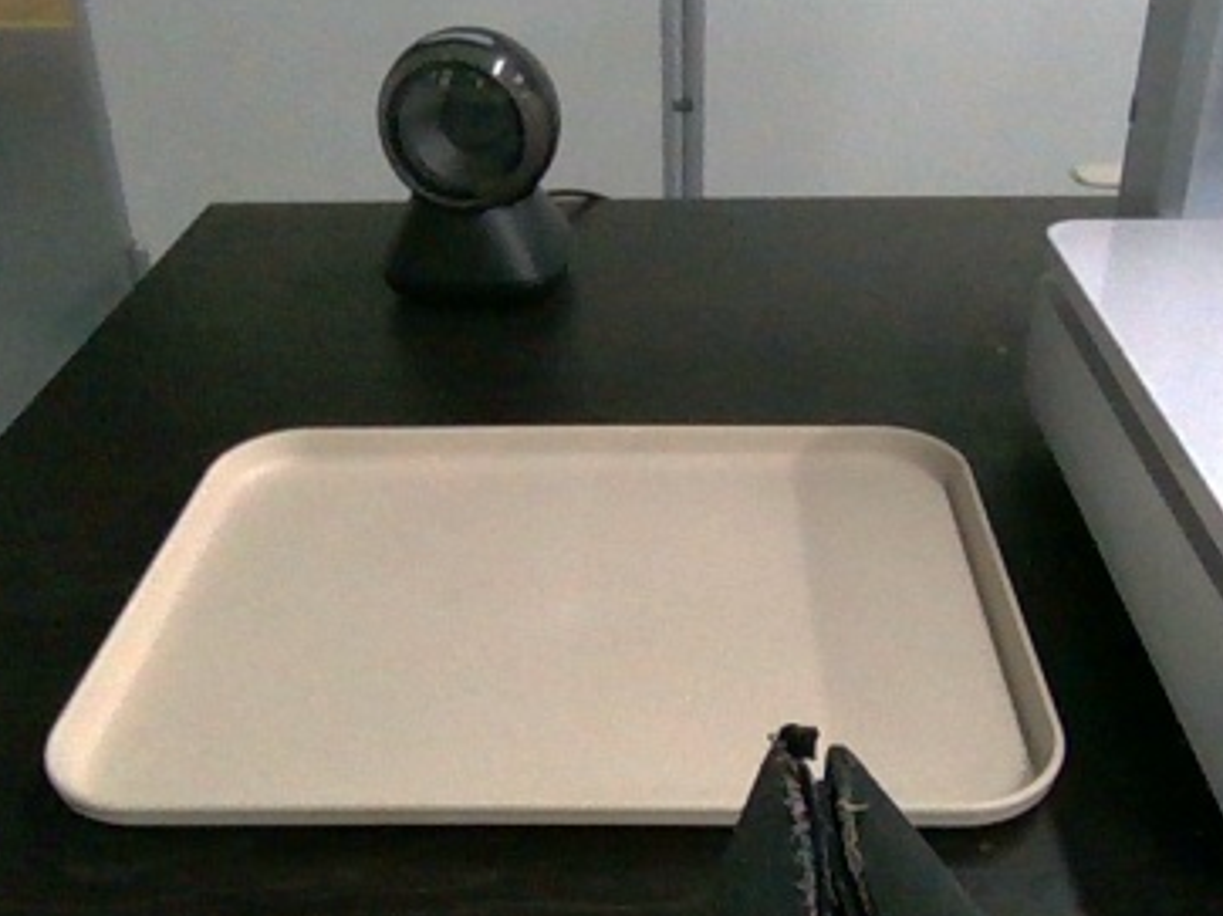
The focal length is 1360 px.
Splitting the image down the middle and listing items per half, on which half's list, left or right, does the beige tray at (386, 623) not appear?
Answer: right
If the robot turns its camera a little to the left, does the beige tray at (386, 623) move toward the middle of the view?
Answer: yes
